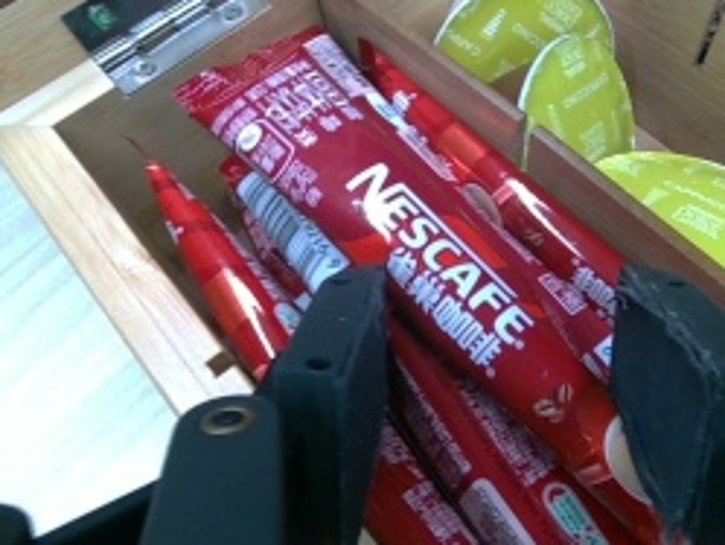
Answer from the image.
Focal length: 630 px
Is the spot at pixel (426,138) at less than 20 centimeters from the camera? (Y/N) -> Y.
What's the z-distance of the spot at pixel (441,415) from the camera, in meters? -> 0.098 meters.
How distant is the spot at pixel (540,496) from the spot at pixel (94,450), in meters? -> 0.139 meters.
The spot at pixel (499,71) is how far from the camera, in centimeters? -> 16.9 centimeters.
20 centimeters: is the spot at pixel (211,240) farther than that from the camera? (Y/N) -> N.
